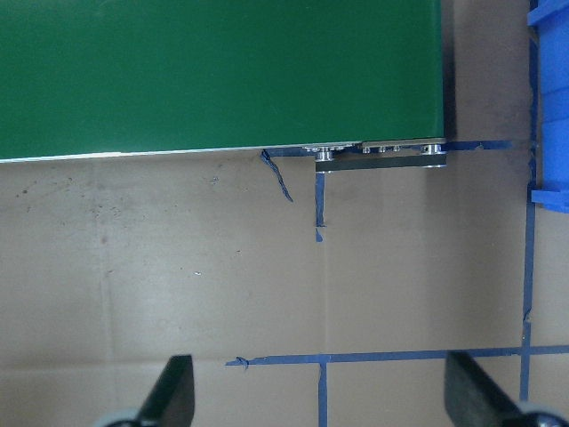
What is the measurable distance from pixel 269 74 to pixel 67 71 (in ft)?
0.617

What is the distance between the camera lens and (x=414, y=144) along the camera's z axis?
0.384m

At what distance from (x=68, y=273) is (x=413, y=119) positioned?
1.337 ft

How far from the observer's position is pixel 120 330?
0.478 meters

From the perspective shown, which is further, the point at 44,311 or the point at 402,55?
the point at 44,311

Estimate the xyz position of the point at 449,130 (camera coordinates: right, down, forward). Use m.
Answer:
(0.180, -0.092, 0.456)

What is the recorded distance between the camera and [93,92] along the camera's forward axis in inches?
15.10

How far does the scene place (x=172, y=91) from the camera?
38.3cm

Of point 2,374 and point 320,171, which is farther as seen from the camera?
point 2,374

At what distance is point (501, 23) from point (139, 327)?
1.728 ft

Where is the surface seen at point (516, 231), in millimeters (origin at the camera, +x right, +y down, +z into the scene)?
(260, 21, 468)

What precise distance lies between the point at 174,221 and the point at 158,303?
0.318ft

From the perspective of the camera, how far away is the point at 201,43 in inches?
14.95

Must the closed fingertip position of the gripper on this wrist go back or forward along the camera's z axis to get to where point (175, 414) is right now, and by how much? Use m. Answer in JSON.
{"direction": "back", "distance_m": 0.038}

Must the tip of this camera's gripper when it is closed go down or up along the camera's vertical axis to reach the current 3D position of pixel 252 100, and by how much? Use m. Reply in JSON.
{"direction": "up", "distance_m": 0.163}

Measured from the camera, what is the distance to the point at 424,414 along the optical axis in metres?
0.489

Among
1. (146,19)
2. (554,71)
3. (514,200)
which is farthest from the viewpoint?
(514,200)

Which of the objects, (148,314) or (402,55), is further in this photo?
(148,314)

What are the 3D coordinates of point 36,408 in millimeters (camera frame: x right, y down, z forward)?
(-296, 232, 487)

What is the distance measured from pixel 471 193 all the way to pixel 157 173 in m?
0.351

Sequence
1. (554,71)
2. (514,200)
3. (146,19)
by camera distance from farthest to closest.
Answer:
(514,200)
(554,71)
(146,19)

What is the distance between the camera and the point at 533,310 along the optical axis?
47.7cm

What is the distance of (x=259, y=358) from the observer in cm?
48.2

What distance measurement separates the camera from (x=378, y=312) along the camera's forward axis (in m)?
0.477

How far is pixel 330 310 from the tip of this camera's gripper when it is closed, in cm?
32.3

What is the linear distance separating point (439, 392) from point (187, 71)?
0.450 metres

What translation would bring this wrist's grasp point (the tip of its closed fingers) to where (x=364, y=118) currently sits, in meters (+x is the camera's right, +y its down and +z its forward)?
(0.061, -0.146, 0.225)
